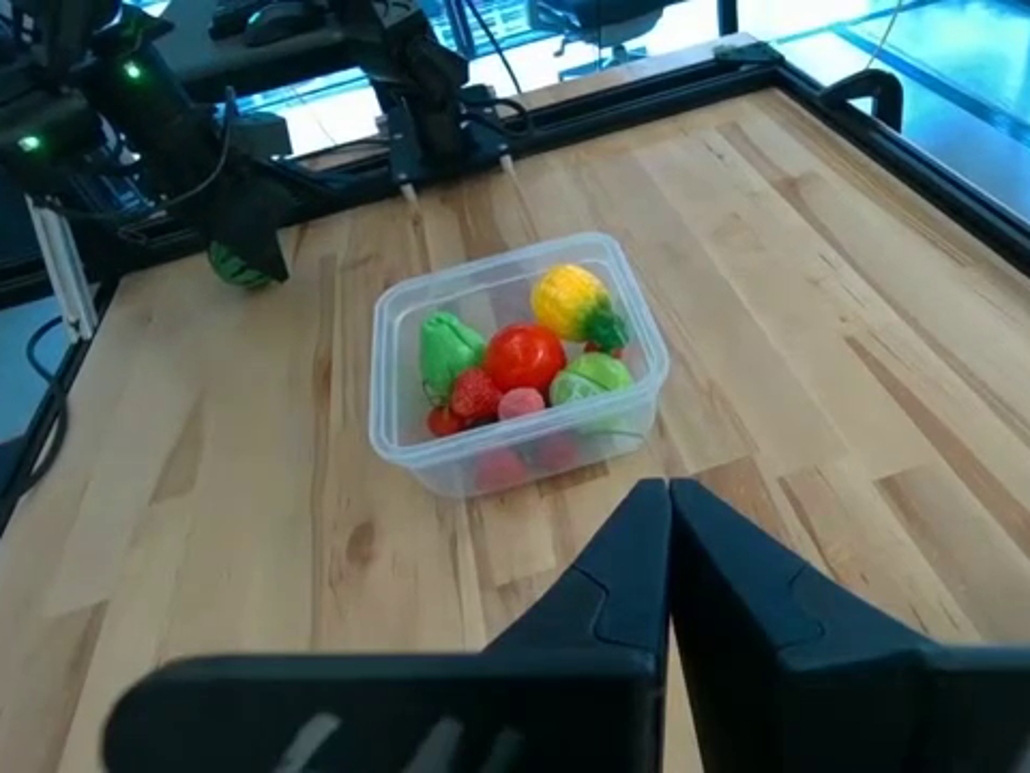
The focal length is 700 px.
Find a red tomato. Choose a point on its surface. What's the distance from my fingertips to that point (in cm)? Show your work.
Where the fingertips would meet: pixel (671, 505), depth ≈ 10.9 cm
Red tomato: pixel (524, 355), depth ≈ 43.1 cm
Ahead = object depth - fingertip depth = 43.1 - 10.9 = 32.2 cm
Right of the fingertips ≈ -5.9 cm
Down from the fingertips ≈ -3.8 cm
Distance = sqrt(ahead^2 + right^2 + down^2) = sqrt(32.2^2 + (-5.9)^2 + (-3.8)^2) = 33.0 cm
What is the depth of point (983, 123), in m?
2.404
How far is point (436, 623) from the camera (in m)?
0.359
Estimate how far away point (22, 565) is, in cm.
43.3
